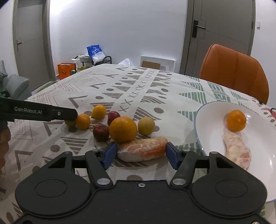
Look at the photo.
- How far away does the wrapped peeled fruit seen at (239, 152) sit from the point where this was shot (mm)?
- From the lens, the wrapped peeled fruit seen at (239, 152) is about 139 mm away.
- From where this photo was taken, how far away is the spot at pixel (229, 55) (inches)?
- The camera is separated from the spot at pixel (229, 55) by 21.0 in.
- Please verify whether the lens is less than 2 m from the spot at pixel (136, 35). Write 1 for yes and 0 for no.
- 1
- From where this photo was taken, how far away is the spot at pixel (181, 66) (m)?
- Relative to the camera, the spot at pixel (181, 66) sits at a depth of 1.505 m.
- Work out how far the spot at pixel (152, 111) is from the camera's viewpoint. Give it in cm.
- The range from the camera to the spot at pixel (152, 111) is 23.9 cm.
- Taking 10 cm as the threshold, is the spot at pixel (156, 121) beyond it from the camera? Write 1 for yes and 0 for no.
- 1
